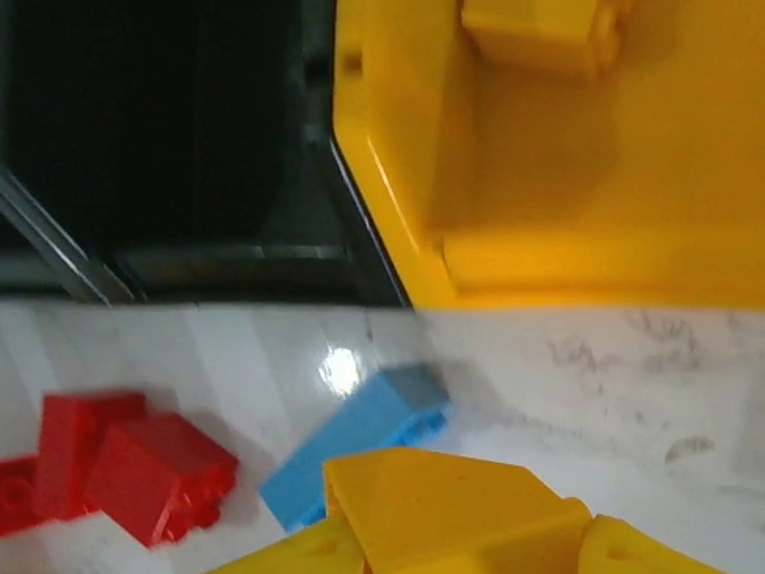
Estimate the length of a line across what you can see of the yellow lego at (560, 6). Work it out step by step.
True span ≈ 5.1 cm
Endpoints: (463, 6), (630, 6)
Span in the image = 630 − 463 = 167 px
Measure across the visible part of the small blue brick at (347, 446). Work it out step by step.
True span ≈ 6.9 cm
Endpoints: (268, 506), (436, 381)
Span in the image = √((436 − 268)² + (506 − 381)²) = 209 px
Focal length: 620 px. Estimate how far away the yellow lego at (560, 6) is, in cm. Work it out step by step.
Distance from the camera = focal length × true span ÷ span in the image = 620 × 5.1 ÷ 167 = 18.9 cm
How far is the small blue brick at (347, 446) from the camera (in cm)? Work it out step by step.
Distance from the camera = focal length × true span ÷ span in the image = 620 × 6.9 ÷ 209 = 20.5 cm
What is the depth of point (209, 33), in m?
0.251
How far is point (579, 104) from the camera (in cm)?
20.2
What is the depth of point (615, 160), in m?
0.199
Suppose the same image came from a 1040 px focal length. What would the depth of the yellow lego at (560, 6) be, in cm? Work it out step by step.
Distance from the camera = focal length × true span ÷ span in the image = 1040 × 5.1 ÷ 167 = 31.8 cm
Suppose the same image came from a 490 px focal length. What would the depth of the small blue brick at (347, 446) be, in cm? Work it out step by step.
Distance from the camera = focal length × true span ÷ span in the image = 490 × 6.9 ÷ 209 = 16.2 cm
